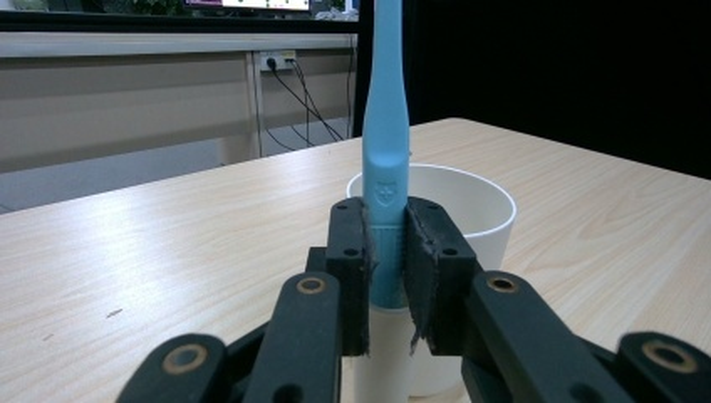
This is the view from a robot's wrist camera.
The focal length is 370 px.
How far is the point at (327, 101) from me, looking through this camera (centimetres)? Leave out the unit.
171
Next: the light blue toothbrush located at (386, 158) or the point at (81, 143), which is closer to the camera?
light blue toothbrush located at (386, 158)
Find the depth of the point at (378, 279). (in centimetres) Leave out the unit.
9
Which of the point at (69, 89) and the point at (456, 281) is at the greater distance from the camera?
point at (69, 89)
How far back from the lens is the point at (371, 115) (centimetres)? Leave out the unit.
8
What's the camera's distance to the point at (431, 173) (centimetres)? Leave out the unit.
20
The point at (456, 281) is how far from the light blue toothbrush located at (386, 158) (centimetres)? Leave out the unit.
3
